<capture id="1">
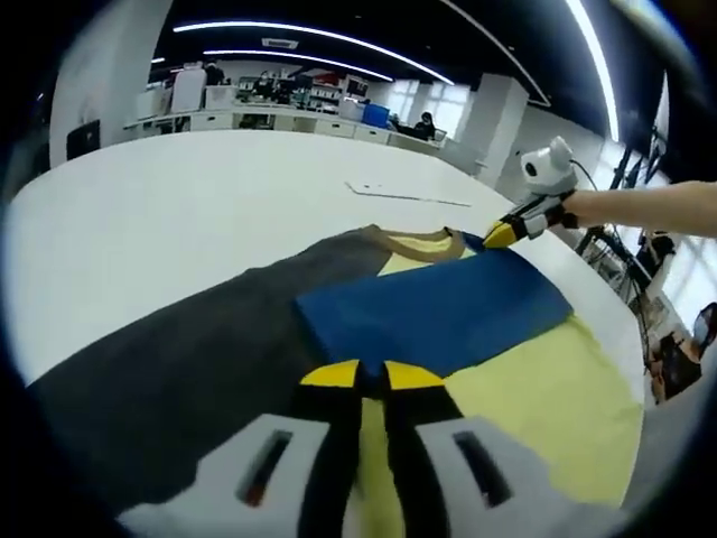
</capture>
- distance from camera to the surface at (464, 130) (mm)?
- About 3700 mm.
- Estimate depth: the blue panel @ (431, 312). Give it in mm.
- 177 mm or so.
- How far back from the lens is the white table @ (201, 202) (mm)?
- It's about 237 mm away.
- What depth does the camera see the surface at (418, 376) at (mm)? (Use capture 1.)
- 100 mm or so.
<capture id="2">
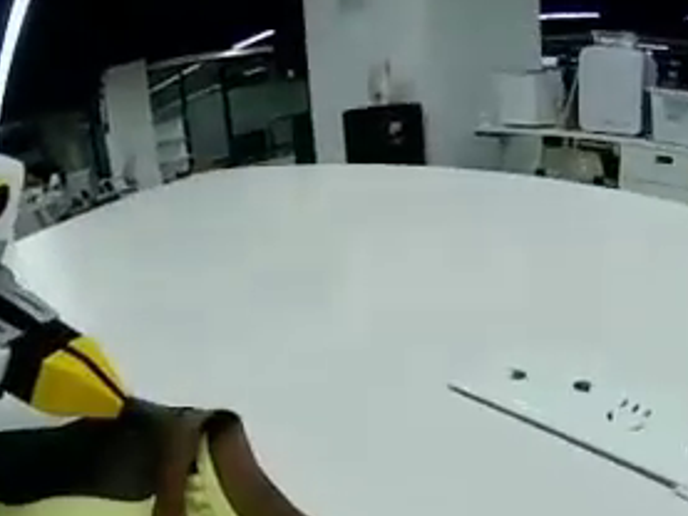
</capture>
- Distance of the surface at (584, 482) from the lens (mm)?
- Looks like 168 mm.
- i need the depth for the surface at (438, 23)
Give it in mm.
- The depth is 2514 mm.
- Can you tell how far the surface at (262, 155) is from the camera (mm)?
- It's 5069 mm away.
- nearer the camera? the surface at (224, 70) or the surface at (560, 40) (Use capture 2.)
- The surface at (560, 40), I think.
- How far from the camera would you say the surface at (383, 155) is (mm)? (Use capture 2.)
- It's roughly 2498 mm from the lens.
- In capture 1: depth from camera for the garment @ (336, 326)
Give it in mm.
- Its depth is about 148 mm.
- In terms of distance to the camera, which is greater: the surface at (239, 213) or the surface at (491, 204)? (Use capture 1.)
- The surface at (491, 204), I'd say.
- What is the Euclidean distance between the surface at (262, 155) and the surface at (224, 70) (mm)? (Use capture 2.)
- Around 1349 mm, point to point.
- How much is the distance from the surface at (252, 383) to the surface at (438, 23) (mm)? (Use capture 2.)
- About 2633 mm apart.
